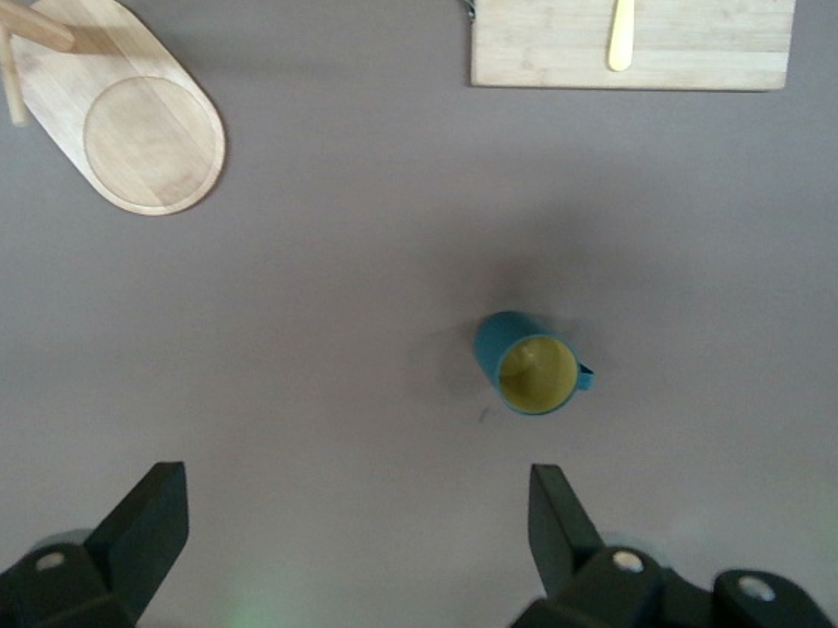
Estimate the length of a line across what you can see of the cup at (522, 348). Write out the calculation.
Real span ≈ 11.2 cm
Endpoints: (498, 313), (561, 405)
Span in the image = √((561 - 498)² + (405 - 313)²) = 112 px
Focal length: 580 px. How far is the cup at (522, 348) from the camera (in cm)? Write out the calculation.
Distance from the camera = focal length × real span / span in the image = 580 × 11.2 / 112 = 58.0 cm
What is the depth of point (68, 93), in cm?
53.2
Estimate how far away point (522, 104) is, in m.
0.589
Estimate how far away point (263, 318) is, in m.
0.602
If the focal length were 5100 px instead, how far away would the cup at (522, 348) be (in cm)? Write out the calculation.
Distance from the camera = focal length × real span / span in the image = 5100 × 11.2 / 112 = 510.0 cm
